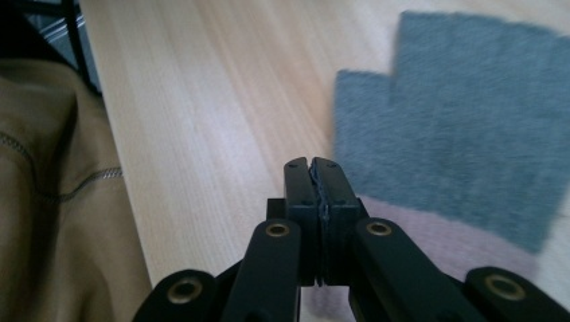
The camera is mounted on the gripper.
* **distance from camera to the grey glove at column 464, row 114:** 13.9 centimeters.
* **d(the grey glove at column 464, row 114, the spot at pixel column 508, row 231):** 5.5 centimeters.
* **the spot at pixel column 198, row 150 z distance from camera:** 16.7 centimeters.
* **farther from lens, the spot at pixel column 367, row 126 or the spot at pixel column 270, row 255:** The spot at pixel column 367, row 126.
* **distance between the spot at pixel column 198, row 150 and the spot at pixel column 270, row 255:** 11.7 centimeters.
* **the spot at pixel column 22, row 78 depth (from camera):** 22.3 centimeters.
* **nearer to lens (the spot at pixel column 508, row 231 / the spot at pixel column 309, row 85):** The spot at pixel column 508, row 231.
